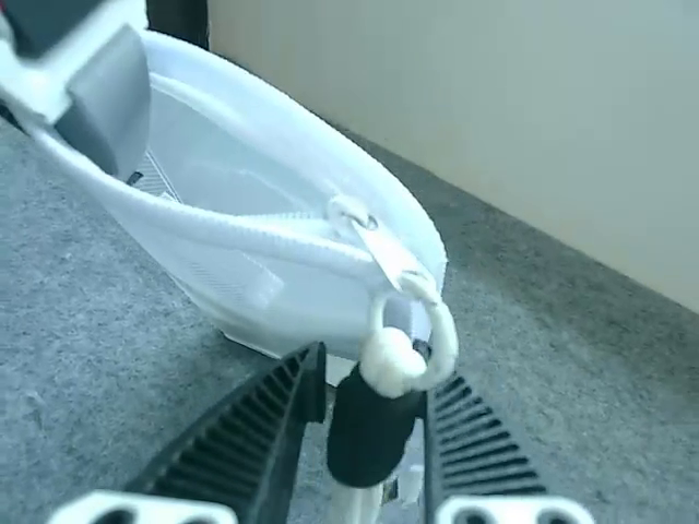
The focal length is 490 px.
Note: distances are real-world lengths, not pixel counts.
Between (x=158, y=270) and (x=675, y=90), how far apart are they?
38.0cm

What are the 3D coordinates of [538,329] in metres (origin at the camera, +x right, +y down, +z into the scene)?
(0.125, 0.047, 0.351)

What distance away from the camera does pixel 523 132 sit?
425mm

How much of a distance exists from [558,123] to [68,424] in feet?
1.298

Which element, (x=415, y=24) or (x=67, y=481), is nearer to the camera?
(x=67, y=481)

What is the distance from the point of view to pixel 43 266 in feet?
1.083

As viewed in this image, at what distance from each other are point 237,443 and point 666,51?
0.382 metres

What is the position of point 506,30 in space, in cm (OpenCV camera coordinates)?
(11.6, -18.9, 40.1)

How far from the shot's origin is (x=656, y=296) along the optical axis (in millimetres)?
398

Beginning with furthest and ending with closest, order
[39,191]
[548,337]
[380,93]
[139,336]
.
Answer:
1. [380,93]
2. [39,191]
3. [548,337]
4. [139,336]

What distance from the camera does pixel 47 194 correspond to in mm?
390

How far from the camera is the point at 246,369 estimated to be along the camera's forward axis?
291mm

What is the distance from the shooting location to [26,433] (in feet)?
0.797

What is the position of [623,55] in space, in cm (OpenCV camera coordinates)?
(18.6, -14.9, 35.4)

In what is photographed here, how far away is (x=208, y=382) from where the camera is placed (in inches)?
11.04

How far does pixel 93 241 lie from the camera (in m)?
0.356

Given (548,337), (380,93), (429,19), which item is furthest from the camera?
(380,93)

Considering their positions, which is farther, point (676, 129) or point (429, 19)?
point (429, 19)

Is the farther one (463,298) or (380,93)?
(380,93)

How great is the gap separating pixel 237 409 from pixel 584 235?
1.302ft

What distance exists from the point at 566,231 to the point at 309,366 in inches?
14.78

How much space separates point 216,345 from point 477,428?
0.236 m

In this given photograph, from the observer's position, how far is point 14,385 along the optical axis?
0.262 meters
